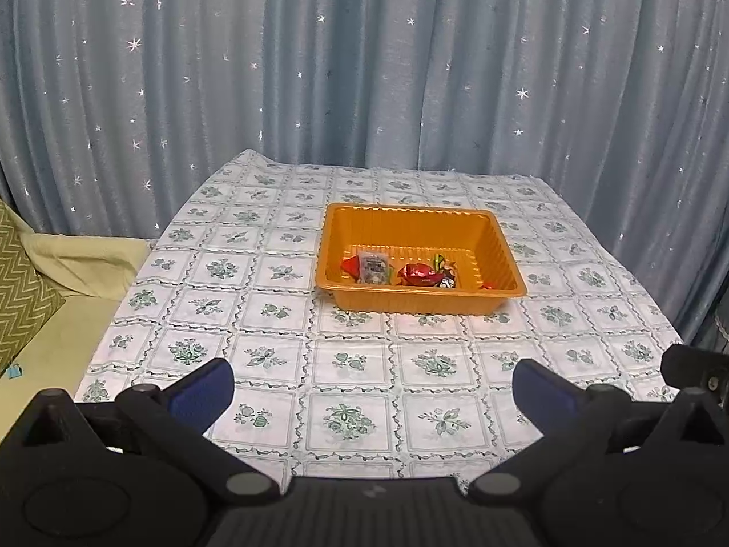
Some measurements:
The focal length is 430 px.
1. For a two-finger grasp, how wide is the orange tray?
~0.275 m
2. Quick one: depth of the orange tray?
~0.702 m
